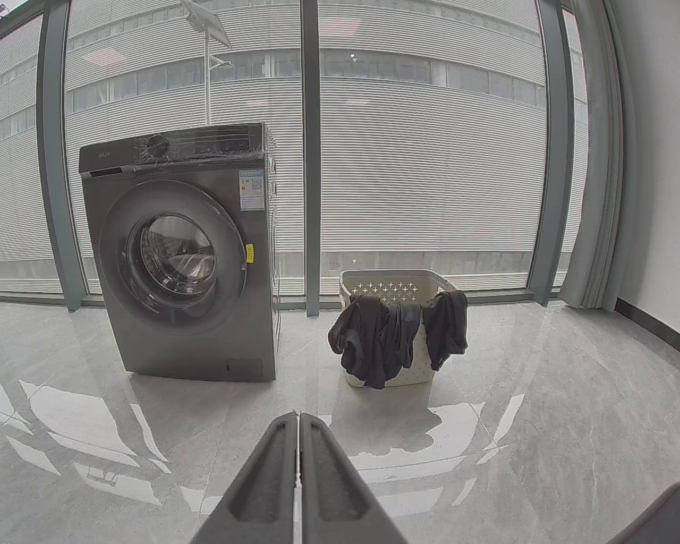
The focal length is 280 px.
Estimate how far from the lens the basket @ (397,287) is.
106.5 cm
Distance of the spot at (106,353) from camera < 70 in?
Yes
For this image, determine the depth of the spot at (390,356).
78.9 cm
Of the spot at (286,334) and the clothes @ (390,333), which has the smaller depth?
The clothes @ (390,333)
